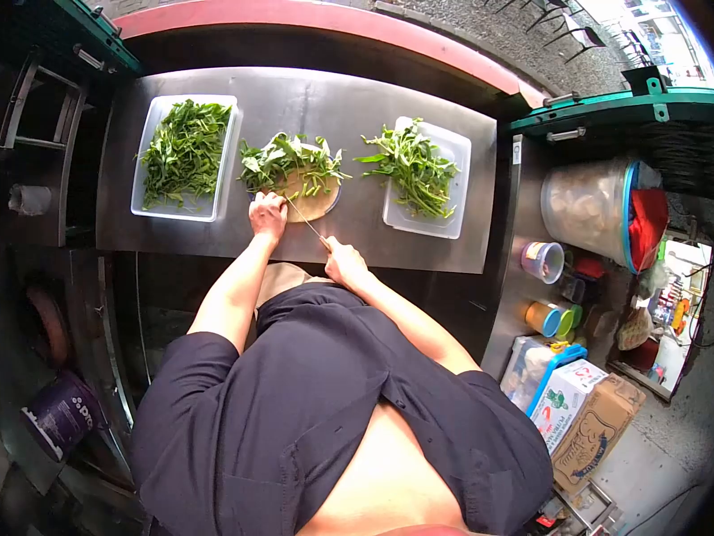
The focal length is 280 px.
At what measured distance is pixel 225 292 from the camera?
15.95 inches

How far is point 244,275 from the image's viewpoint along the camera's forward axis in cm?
45.4

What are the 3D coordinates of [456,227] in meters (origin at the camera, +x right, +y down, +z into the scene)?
(0.328, -0.131, 0.859)

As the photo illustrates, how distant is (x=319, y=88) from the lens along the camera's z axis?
662 millimetres

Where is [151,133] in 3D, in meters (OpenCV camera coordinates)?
(-0.581, -0.387, 0.550)

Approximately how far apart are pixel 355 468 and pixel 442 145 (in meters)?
0.866

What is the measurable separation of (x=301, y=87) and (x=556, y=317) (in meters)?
1.263

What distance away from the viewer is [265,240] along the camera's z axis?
596mm

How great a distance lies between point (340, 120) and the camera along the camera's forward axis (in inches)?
27.66

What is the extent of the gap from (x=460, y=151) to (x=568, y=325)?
101.5 centimetres

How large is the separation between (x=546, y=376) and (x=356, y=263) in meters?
0.833

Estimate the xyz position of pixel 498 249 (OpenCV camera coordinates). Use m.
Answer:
(0.554, -0.070, 0.970)

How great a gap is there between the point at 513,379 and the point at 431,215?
791mm

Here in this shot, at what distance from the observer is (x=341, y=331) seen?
36.6 cm

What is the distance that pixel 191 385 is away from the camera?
210 millimetres

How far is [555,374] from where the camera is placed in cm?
75.0

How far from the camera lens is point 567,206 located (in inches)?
30.27

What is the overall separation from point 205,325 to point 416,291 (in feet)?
4.864
